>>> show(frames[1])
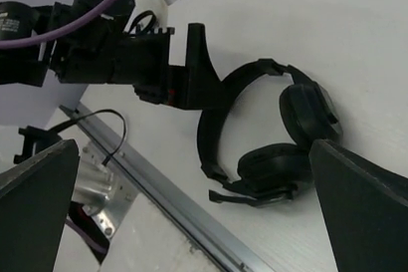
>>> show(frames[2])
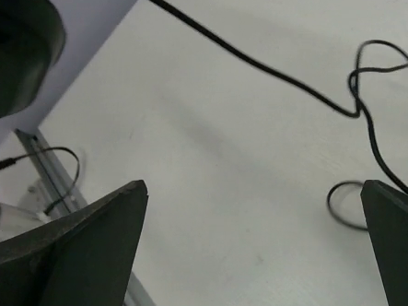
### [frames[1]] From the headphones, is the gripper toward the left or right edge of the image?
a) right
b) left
b

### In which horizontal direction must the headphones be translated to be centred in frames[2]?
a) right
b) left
a

